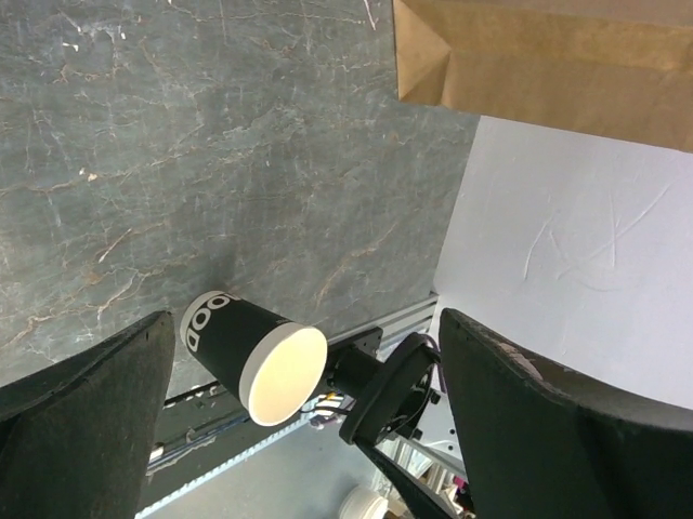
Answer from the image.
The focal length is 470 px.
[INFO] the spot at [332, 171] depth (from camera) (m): 0.51
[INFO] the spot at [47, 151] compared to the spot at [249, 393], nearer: spot at [47, 151]
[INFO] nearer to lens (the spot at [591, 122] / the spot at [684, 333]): spot at [591, 122]
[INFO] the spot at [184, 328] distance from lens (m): 0.40
